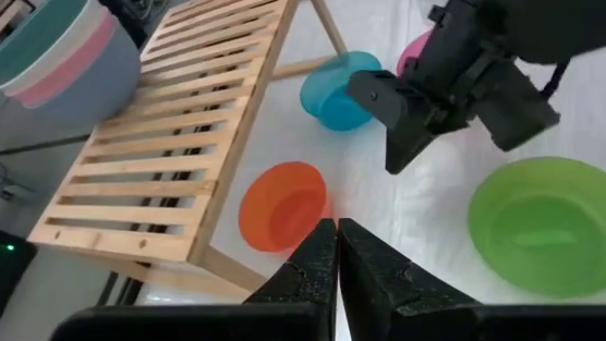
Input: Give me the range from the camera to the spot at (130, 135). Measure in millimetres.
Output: Somewhere near 422 mm.
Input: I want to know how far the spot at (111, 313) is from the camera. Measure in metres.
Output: It's 0.035 m away.
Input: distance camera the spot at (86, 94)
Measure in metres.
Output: Approximately 0.392 m.
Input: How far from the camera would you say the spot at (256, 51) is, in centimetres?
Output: The spot at (256, 51) sits about 37.6 cm away.
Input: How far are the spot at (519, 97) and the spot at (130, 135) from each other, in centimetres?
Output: Roughly 39.9 cm in a straight line.
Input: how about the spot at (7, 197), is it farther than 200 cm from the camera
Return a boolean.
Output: True
